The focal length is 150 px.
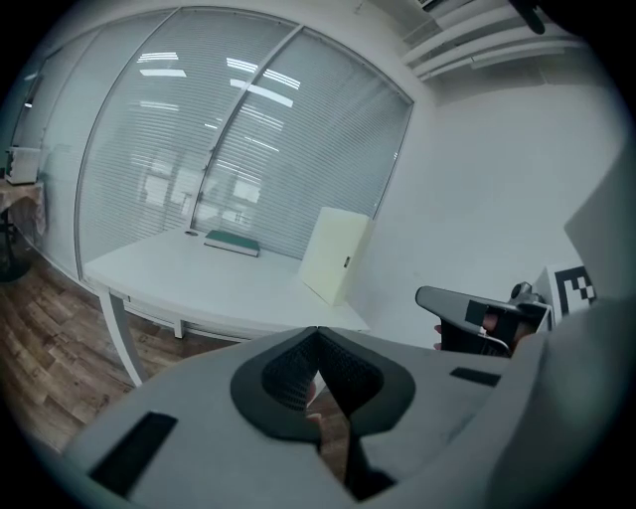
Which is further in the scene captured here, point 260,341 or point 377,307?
point 377,307

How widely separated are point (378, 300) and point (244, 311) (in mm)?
1019

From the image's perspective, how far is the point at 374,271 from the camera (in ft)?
3.750

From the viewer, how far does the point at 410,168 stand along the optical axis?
96.2 cm

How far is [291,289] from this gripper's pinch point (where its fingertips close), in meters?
0.430

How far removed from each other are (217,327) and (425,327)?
1.058m

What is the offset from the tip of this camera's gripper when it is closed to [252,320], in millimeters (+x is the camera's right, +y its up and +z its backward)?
(-151, -94, -189)

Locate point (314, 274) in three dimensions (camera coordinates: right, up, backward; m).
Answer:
(-0.014, -0.083, -0.582)

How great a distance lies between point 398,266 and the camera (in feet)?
3.250

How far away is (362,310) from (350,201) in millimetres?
869

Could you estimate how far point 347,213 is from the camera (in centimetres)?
50.2

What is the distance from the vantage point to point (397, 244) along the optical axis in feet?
3.342

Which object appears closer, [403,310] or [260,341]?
[260,341]

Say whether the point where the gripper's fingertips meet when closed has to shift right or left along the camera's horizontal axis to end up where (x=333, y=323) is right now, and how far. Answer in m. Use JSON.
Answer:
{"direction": "right", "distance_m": 0.036}

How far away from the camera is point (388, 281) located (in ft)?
3.423

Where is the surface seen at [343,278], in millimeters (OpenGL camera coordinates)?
(83, -83, -485)

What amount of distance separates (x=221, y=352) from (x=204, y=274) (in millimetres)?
419

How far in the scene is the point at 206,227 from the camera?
72.4 centimetres

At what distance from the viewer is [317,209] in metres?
0.893

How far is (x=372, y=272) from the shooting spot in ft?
3.742

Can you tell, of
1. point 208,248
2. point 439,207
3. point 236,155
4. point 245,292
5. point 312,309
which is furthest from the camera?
point 439,207

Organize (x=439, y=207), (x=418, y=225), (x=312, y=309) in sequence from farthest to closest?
(x=418, y=225) → (x=439, y=207) → (x=312, y=309)

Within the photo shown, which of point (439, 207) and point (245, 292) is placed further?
point (439, 207)

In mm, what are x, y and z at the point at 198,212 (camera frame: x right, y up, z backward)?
(-661, 230, -685)

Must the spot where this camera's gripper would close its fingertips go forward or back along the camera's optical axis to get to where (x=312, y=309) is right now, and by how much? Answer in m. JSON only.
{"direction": "forward", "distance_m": 0.333}

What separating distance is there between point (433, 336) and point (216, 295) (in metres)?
1.096

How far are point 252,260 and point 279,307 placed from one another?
32.5 cm
